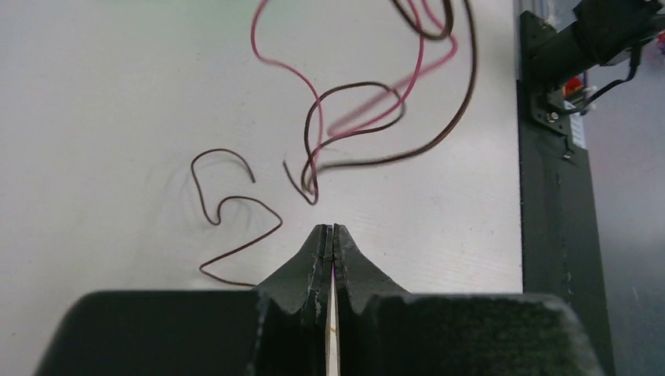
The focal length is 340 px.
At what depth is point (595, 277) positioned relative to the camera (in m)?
0.40

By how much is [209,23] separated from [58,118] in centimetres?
13.6

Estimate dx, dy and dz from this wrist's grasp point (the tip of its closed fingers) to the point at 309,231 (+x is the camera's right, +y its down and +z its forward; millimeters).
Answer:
(-21, 13, 118)

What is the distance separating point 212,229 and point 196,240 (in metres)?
0.01

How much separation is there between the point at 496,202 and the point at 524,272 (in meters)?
0.08

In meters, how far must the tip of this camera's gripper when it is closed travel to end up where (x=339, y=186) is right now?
0.14

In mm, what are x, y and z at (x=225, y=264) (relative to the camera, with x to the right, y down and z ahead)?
(-78, 50, 235)

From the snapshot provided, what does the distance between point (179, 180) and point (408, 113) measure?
22.6cm

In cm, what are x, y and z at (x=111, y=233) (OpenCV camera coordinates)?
(-14.2, 2.6, 21.3)

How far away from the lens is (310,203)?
27.5cm

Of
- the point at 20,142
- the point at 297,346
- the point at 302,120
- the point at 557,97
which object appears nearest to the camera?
the point at 297,346

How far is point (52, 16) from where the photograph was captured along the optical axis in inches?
9.23

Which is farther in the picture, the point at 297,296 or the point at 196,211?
the point at 196,211

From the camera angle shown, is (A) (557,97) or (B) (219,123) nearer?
(B) (219,123)

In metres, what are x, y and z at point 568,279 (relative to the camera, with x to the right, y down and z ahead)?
(0.261, 0.099, 0.379)

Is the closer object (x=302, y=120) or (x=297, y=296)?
(x=297, y=296)

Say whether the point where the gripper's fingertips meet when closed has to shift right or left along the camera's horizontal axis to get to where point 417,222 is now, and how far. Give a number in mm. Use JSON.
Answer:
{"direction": "right", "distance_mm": 75}

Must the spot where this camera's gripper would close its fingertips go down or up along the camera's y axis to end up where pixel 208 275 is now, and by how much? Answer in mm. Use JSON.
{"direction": "down", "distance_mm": 38}

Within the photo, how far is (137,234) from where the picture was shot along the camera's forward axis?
218 millimetres

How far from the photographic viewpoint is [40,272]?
193 mm

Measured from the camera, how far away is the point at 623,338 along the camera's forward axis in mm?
389

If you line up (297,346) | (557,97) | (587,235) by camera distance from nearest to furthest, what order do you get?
(297,346)
(587,235)
(557,97)

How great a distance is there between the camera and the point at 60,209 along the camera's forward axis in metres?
0.20

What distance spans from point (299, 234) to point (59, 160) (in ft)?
0.54

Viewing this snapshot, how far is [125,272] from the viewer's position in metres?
0.21

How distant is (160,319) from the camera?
0.03m

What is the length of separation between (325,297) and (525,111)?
17.74 inches
